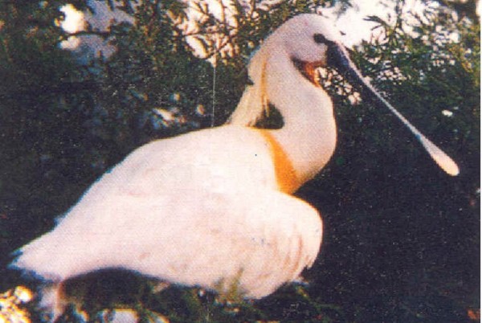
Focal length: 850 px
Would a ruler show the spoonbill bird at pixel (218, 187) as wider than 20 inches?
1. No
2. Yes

1

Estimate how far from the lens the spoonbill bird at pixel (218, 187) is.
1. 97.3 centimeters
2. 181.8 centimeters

1

